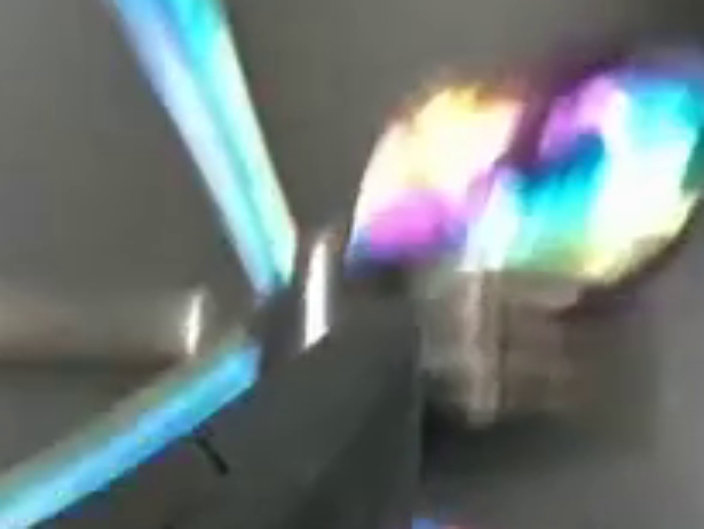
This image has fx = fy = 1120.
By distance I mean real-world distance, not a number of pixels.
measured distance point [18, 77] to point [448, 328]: 9.5 cm.
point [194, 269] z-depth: 19.1 cm.
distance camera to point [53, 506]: 18.1 cm.
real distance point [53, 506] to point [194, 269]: 4.2 cm.
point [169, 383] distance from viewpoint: 18.4 cm.
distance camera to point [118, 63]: 20.9 cm.
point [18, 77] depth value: 21.1 cm.
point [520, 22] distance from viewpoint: 19.7 cm.
